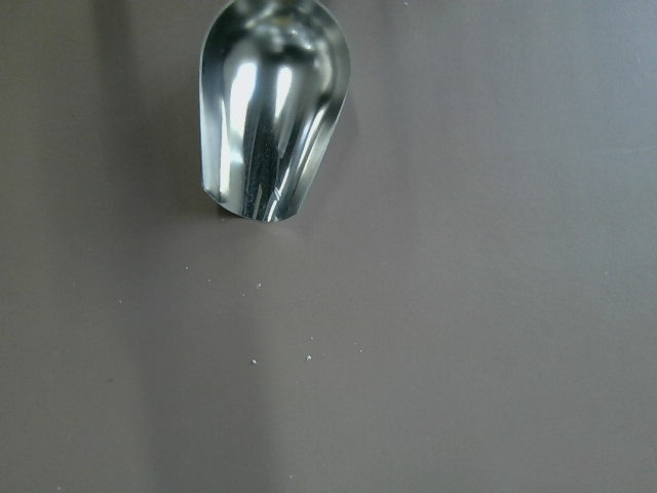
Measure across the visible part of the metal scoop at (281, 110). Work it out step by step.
True size ≈ 9.1 cm
Edge pixels: (200, 110), (339, 110)
Size in pixels = 339 − 200 = 139 px
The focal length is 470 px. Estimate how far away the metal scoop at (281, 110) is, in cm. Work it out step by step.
Depth = focal length × true size / size in pixels = 470 × 9.1 / 139 = 30.8 cm
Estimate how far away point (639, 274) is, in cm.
33.8
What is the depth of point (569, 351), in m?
0.339
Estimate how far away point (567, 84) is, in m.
0.339
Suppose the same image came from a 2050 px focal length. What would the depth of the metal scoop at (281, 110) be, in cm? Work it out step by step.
Depth = focal length × true size / size in pixels = 2050 × 9.1 / 139 = 134.2 cm
